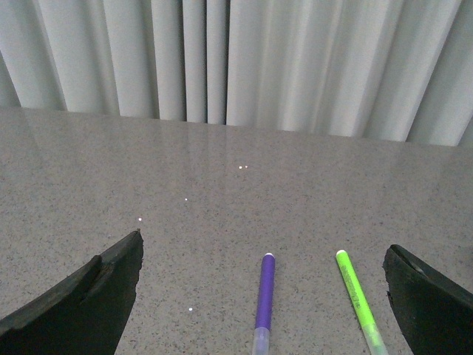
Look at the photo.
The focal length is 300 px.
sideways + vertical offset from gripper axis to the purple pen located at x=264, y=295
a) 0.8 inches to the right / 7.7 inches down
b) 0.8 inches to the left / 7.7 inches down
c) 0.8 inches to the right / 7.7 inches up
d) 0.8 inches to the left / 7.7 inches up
a) 0.8 inches to the right / 7.7 inches down
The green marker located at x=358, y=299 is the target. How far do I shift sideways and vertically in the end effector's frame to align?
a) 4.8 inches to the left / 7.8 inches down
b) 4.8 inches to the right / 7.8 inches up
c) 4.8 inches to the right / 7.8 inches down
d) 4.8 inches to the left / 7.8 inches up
c) 4.8 inches to the right / 7.8 inches down
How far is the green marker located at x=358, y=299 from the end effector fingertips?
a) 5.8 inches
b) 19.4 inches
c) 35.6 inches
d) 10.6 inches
d) 10.6 inches
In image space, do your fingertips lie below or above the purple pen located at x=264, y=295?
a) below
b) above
b) above
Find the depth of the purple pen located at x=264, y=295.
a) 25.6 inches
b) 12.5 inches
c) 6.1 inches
b) 12.5 inches
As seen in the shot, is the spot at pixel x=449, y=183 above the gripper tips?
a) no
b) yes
b) yes
